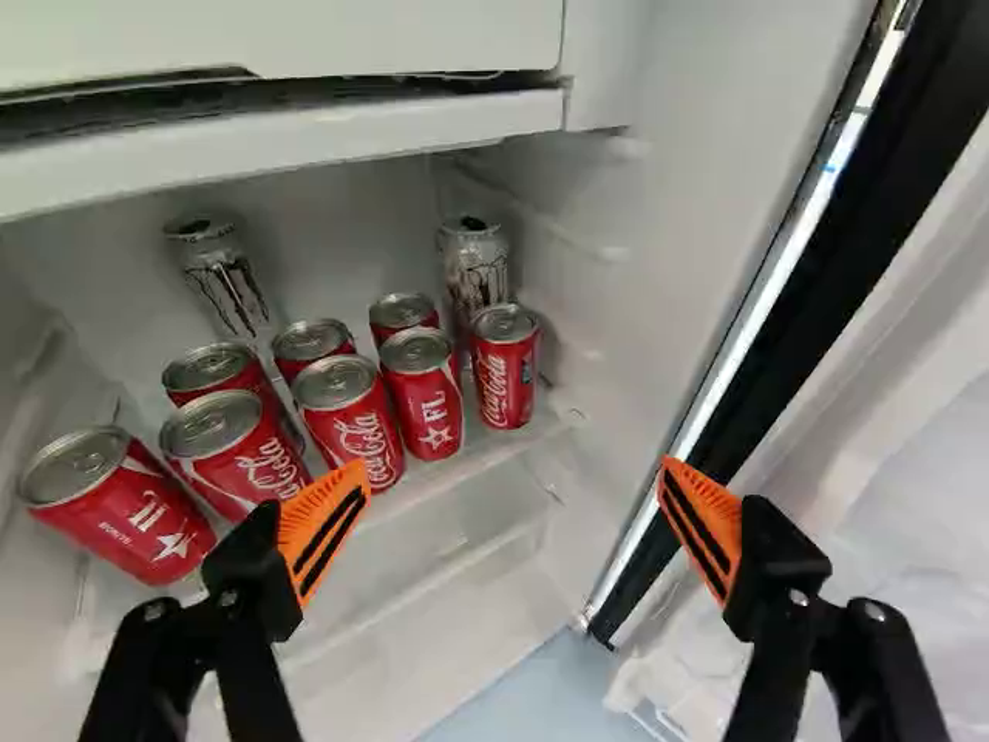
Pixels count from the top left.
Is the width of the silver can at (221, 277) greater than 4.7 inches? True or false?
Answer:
false
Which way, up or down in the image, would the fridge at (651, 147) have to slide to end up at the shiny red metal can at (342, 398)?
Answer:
down
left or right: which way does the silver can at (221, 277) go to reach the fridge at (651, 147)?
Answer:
right
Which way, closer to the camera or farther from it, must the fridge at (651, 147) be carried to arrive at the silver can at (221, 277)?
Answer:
farther
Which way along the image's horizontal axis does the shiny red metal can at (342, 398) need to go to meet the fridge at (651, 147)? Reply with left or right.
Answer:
right
